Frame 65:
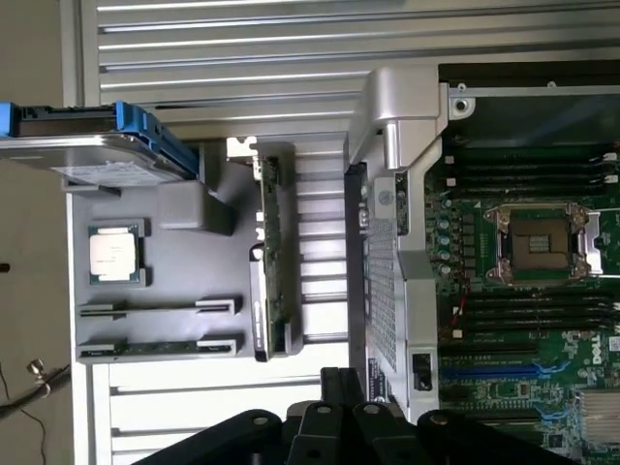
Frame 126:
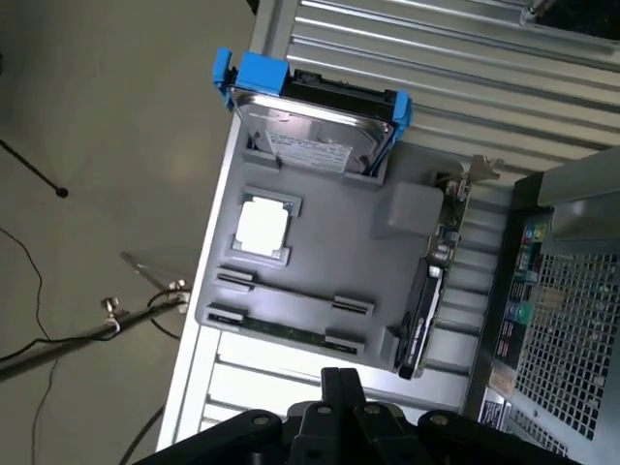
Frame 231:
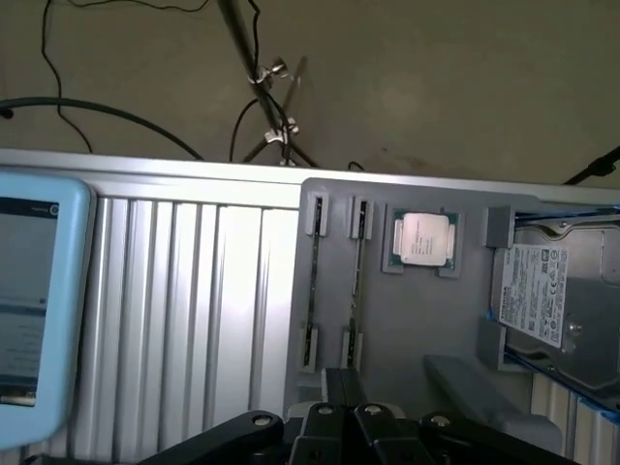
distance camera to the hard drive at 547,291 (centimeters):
24
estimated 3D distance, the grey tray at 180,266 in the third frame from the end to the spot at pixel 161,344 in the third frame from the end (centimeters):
7
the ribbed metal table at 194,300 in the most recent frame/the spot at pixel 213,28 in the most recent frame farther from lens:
spot at pixel 213,28 in the most recent frame
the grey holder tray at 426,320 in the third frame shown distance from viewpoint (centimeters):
33
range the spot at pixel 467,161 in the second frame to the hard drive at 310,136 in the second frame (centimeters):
19
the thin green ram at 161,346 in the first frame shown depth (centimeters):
35
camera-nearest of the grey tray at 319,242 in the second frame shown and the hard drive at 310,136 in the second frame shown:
hard drive
